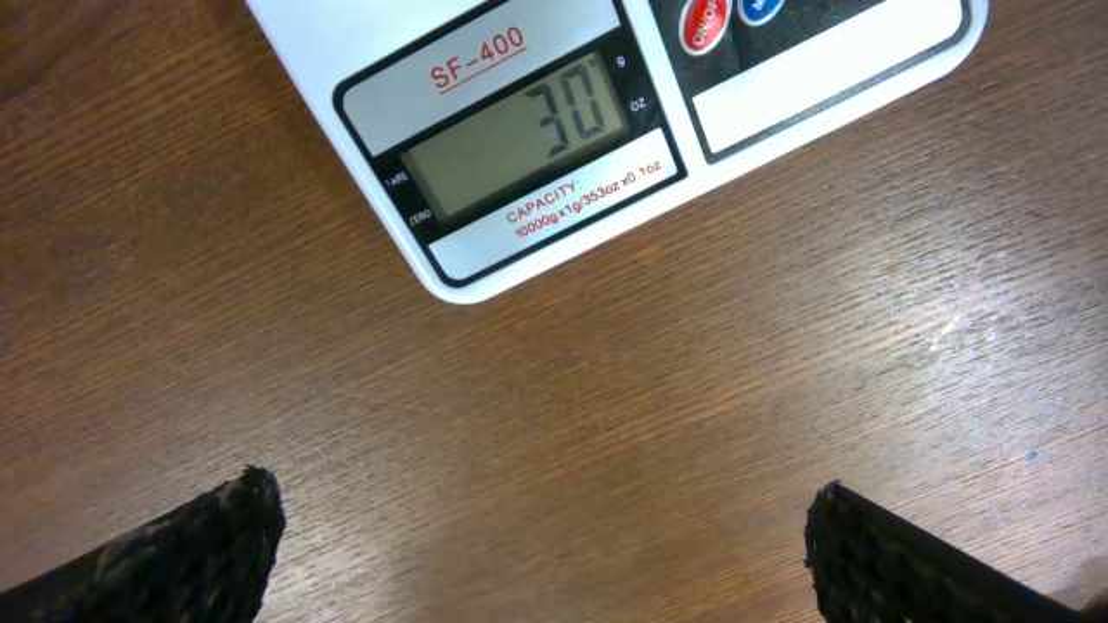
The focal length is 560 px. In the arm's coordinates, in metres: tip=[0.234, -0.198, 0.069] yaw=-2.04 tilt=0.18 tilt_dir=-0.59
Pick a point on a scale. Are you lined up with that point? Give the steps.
Scale: at (532, 120)
Spot straight below the gripper: (546, 349)
Gap right in the image ≈ -0.004 m
Gap up in the image ≈ 0.066 m
Image right, in the arm's axes = (cos(yaw), sin(yaw)) = (cos(-2.04), sin(-2.04)) = (-0.452, -0.892)
Image up, in the arm's axes = (-sin(yaw), cos(yaw)) = (0.892, -0.452)
Move = gap right × image right + gap up × image up = -0.004 × (-0.452, -0.892) + 0.066 × (0.892, -0.452) = (0.061, -0.026) m
Target = tip + move = (0.234, -0.198) + (0.061, -0.026) = (0.295, -0.224) m
Distance to move = √(0.061² + (-0.026)²) = 0.066 m
Lined up (within 0.02 m)? 0.066 ≥ 0.02, so no
